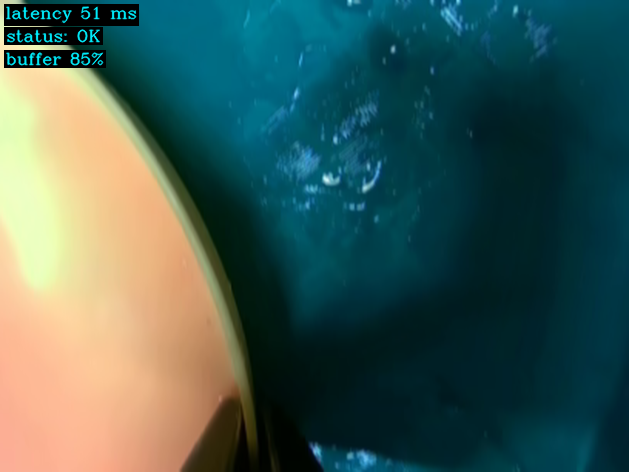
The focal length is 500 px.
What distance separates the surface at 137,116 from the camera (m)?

~0.091 metres

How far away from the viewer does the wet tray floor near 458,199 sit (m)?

~0.084 metres

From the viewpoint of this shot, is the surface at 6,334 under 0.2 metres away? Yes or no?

yes

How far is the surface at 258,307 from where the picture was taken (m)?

~0.093 metres

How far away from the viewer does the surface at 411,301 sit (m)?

~0.089 metres

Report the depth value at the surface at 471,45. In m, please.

~0.079 metres

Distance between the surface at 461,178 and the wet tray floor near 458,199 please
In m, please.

~0.003 metres

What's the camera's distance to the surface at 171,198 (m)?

~0.091 metres

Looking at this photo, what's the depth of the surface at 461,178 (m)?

~0.083 metres

